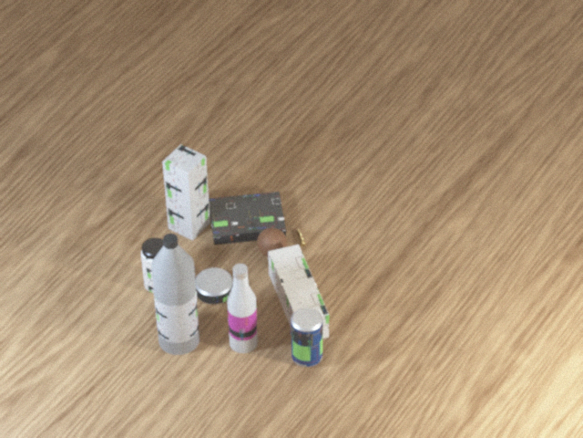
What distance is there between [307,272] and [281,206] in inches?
10.28

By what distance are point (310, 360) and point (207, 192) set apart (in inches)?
19.42

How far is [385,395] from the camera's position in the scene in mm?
3667

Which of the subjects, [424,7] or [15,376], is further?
[424,7]

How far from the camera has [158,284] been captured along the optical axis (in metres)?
3.609

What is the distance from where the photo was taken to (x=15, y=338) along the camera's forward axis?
378.9cm

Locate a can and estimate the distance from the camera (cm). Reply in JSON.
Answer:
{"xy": [306, 337], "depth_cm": 365.1}

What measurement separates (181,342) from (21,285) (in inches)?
16.65

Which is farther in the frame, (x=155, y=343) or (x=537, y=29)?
(x=537, y=29)

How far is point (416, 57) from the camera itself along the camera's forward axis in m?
4.439

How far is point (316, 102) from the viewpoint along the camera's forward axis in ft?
14.175

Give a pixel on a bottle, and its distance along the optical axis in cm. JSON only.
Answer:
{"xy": [175, 297], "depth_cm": 362.4}

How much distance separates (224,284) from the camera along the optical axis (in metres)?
3.848

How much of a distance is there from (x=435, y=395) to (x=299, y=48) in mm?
1166

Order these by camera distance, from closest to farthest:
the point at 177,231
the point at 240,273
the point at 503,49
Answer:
1. the point at 240,273
2. the point at 177,231
3. the point at 503,49

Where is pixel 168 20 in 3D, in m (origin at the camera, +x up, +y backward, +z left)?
(0.513, -4.554, 0.320)

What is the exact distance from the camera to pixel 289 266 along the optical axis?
3.828 metres

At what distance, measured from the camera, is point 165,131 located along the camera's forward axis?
425.2 centimetres

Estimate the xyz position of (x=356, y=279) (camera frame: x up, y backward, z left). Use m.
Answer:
(-0.134, -3.901, -0.145)
